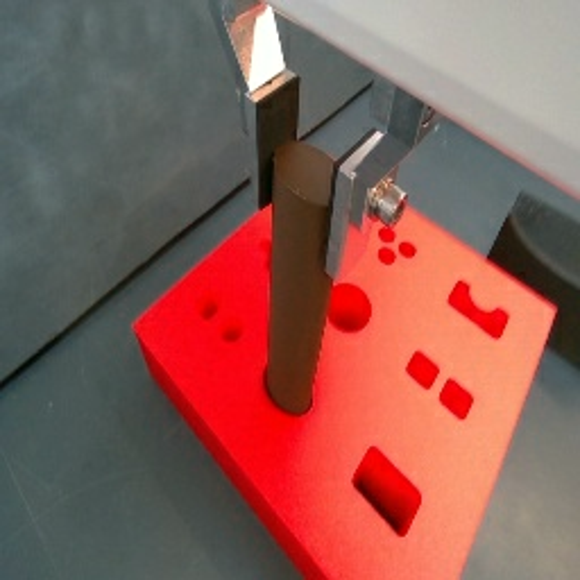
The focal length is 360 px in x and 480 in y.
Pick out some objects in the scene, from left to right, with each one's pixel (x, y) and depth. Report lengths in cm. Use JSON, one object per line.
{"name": "red block with holes", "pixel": [431, 352], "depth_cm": 24.9}
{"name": "black plastic part", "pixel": [538, 243], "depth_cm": 36.6}

